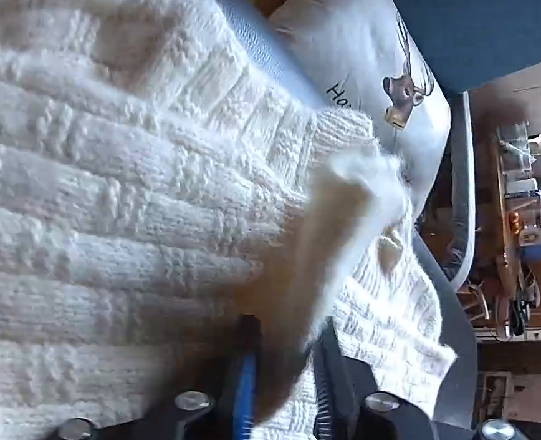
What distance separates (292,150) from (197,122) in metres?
0.059

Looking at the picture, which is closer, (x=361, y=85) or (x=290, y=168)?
(x=290, y=168)

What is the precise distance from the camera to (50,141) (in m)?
0.092

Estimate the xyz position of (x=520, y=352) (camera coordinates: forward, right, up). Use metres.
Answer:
(2.308, 1.851, -0.990)

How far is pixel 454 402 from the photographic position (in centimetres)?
47.3

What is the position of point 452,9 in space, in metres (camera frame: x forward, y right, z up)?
(0.622, 0.358, 0.421)

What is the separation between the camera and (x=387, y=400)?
7.7cm

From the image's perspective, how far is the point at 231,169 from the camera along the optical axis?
0.145m

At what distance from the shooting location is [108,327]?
106 mm

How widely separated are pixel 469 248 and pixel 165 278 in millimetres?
675

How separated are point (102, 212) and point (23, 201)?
0.024m

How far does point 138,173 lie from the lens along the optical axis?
11.3 cm

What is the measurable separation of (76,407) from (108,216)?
0.057 m

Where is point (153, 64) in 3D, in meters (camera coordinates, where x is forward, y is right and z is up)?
(0.113, -0.038, 0.050)

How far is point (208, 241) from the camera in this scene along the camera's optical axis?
0.445ft

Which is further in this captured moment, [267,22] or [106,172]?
[267,22]

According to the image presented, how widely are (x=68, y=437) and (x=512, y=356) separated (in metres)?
3.075

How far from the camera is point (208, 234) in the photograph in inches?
5.34

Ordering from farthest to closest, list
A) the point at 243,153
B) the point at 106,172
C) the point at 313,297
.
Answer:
the point at 243,153, the point at 313,297, the point at 106,172

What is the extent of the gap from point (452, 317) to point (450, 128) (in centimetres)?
49.3

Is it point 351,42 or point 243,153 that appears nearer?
point 243,153

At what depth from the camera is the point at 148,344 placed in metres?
0.118

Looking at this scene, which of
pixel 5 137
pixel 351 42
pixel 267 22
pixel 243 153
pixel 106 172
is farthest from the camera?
pixel 351 42
